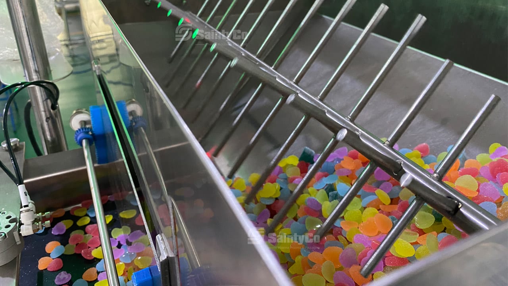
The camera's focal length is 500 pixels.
How far off is the angled metal rod at <366, 94> from whoever took this picture (centimetres)?
Answer:
58.3
Please tell me how long the angled metal rod at <366, 94> is. I need it in centimetres.
Answer:
29.0
